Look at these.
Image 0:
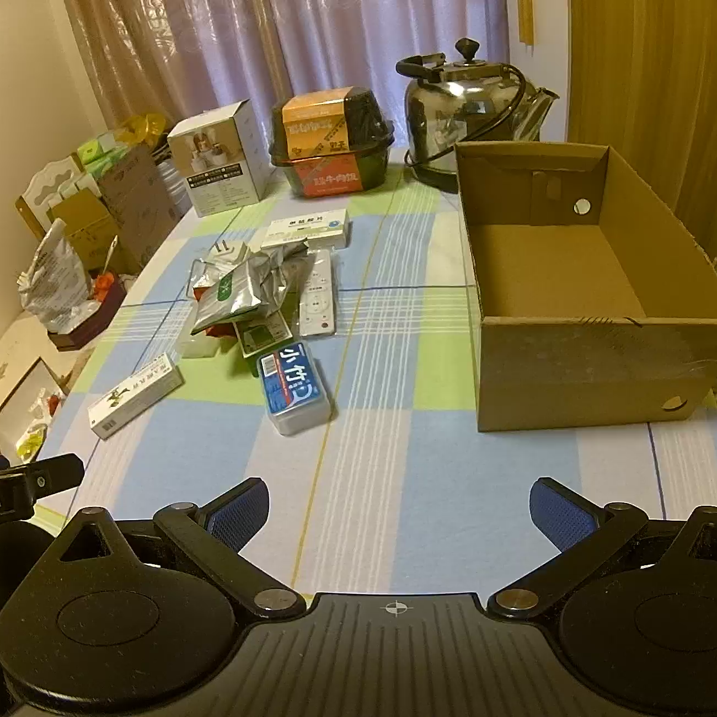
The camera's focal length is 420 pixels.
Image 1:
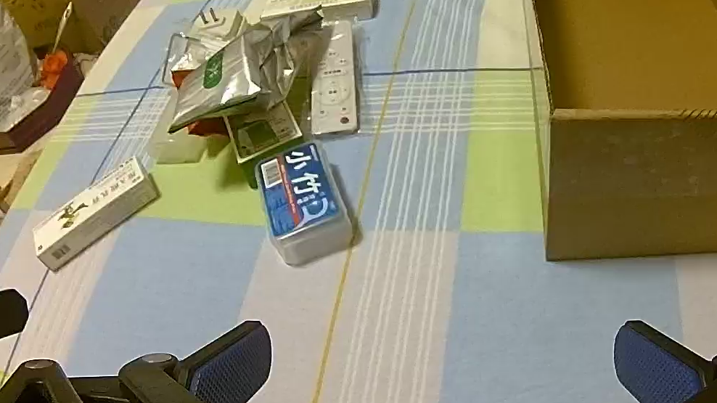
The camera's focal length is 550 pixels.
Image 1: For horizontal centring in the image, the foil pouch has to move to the right.
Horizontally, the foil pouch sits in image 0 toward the left.
